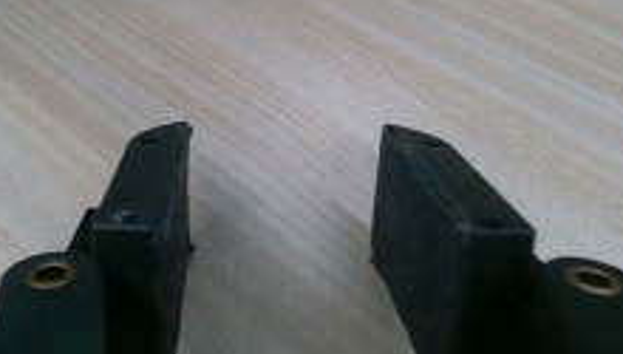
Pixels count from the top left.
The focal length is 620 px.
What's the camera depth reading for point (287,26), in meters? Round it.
~0.14 meters
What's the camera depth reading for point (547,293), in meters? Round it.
~0.07 meters
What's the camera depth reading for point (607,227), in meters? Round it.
~0.12 meters
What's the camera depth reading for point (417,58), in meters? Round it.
~0.14 meters
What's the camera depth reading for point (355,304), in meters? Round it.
~0.11 meters
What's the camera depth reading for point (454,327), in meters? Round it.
~0.07 meters
